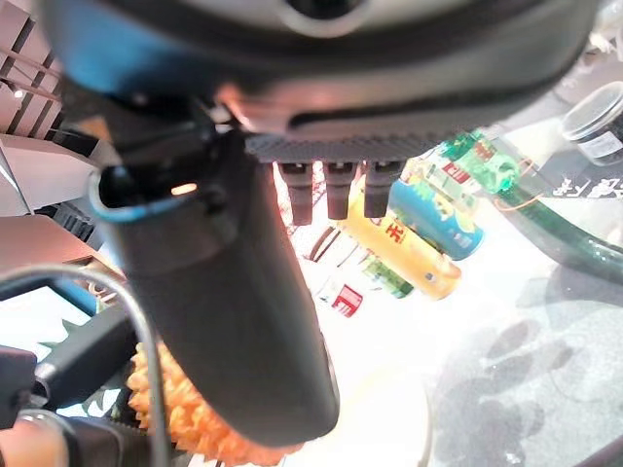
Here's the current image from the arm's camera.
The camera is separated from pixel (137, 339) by 8.9 inches.
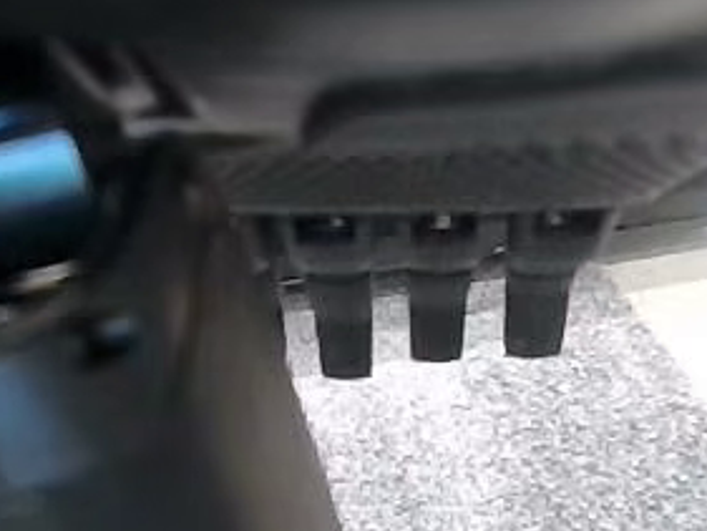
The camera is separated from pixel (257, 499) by 2.7 inches.
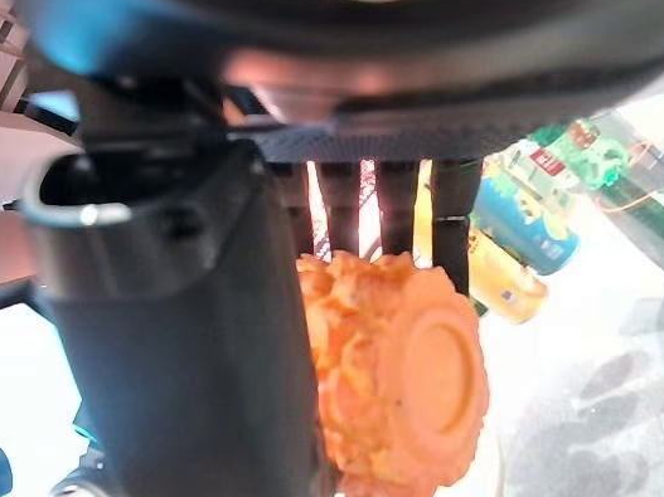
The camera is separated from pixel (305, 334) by 2.7 inches.
